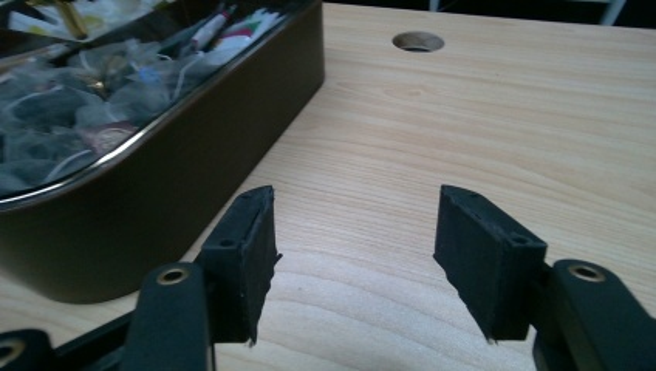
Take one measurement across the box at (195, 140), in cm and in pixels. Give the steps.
Actual span ≈ 21.7 cm
Edge pixels: (25, 282), (322, 37)
Span in pixels = √((322 - 25)² + (282 - 37)²) = 385 px
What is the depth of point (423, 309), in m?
0.14
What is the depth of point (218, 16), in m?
0.24
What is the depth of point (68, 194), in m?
0.11
